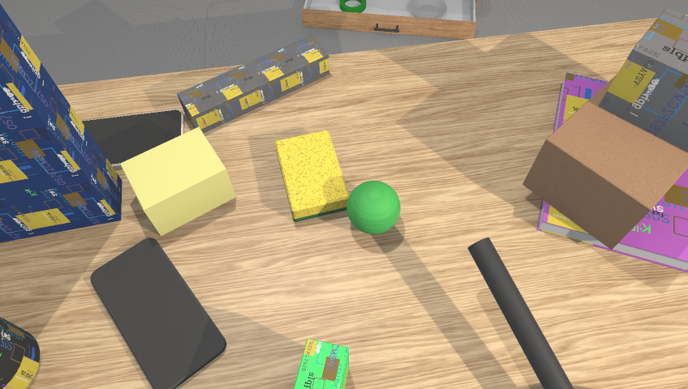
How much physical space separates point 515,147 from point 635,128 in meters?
0.139

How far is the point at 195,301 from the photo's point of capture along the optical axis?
1.633 ft

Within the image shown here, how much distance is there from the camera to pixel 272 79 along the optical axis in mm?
622

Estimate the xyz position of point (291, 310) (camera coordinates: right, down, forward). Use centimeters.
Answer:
(-5.2, 11.6, 50.0)

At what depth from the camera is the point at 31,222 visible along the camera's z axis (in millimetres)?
526

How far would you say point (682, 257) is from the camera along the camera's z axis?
50.5 cm

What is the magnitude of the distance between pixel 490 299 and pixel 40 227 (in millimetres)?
476

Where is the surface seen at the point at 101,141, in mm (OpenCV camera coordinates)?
(-294, -64, 608)

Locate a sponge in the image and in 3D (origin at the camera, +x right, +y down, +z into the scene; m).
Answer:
(311, 176), at (-0.035, -0.020, 0.555)

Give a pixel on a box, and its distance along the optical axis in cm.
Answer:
(254, 83), 61.7 cm

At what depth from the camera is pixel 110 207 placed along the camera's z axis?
0.533 metres

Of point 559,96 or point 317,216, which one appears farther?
point 559,96

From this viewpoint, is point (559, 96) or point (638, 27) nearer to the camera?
point (559, 96)

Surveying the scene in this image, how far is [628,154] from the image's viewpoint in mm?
474

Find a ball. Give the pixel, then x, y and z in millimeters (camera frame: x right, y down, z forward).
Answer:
(373,207), at (30, 13, 502)

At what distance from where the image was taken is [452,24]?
1.956 meters

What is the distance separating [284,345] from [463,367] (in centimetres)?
17.0

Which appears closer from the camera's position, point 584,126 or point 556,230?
point 584,126

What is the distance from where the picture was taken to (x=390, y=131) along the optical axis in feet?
2.039

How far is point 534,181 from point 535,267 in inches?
3.54
